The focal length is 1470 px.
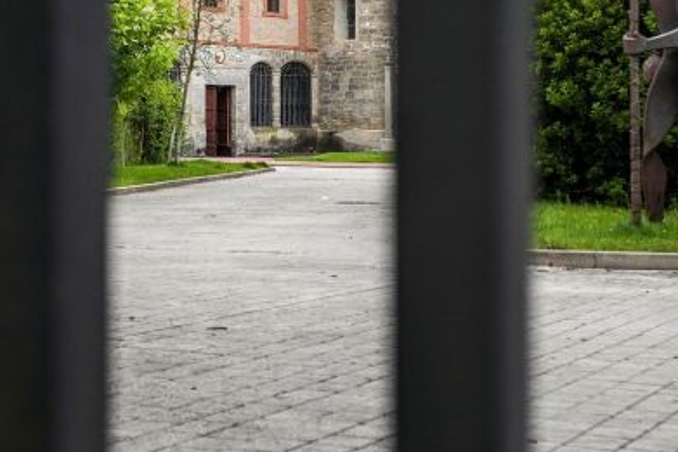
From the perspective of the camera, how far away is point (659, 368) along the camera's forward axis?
287 inches

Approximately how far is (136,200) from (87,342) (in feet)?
78.3

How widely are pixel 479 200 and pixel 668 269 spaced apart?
1249 centimetres

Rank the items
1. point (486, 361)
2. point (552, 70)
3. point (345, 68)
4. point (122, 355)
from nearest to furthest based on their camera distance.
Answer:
1. point (486, 361)
2. point (122, 355)
3. point (552, 70)
4. point (345, 68)

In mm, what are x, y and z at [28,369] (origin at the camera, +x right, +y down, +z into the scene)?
(-182, 84, 864)

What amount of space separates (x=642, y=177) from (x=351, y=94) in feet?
118

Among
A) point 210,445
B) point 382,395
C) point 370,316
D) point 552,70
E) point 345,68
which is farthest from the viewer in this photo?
point 345,68

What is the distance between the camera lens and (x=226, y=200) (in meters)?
24.0

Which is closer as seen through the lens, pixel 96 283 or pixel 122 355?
pixel 96 283

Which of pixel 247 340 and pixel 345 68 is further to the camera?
pixel 345 68

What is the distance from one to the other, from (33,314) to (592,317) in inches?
343

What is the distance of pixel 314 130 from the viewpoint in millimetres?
53205

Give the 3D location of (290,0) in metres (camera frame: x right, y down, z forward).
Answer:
(-1.75, -8.12, 52.44)

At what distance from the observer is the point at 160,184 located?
27004mm

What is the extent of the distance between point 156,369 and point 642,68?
47.5ft

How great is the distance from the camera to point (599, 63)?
2032 centimetres

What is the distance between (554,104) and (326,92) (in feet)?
107

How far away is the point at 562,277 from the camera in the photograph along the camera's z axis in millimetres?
12272

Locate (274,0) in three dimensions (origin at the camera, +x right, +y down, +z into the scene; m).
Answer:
(-2.30, -8.08, 52.15)

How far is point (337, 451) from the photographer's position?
5156mm

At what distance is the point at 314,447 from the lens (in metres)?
5.22

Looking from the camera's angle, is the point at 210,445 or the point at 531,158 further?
the point at 210,445

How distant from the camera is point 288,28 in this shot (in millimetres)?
52338
